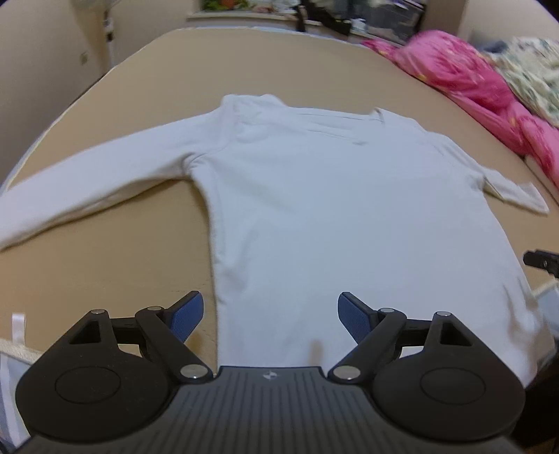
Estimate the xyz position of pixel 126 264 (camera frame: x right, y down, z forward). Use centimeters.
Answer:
(-11.7, 2.7, 18.6)

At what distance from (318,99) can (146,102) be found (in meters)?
0.311

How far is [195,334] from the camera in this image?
161 mm

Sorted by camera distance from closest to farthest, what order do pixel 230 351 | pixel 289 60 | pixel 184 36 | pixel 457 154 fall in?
pixel 230 351, pixel 457 154, pixel 289 60, pixel 184 36

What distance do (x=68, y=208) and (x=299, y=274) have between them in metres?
0.229

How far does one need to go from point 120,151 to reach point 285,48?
0.758 m

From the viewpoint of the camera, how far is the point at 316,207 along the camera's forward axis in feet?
0.794

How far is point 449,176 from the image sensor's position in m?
0.325

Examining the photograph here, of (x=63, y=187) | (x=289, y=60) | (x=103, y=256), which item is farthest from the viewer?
(x=289, y=60)

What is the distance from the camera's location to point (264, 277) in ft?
0.632

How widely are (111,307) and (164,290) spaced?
0.044m

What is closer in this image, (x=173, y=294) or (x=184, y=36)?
(x=173, y=294)

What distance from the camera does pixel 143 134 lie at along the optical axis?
29.3cm

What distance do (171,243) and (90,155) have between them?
18.6cm

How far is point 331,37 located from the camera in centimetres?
151.6

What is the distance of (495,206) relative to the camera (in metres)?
0.321

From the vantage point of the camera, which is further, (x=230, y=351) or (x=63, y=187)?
(x=63, y=187)

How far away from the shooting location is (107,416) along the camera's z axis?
38mm

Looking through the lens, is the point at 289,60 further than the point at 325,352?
Yes

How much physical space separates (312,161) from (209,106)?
0.685 ft

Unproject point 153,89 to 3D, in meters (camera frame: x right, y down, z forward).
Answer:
(-0.231, -0.276, 0.415)

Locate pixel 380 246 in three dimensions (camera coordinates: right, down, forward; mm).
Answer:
(99, 13, 225)

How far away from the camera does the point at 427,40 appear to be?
2.943 feet
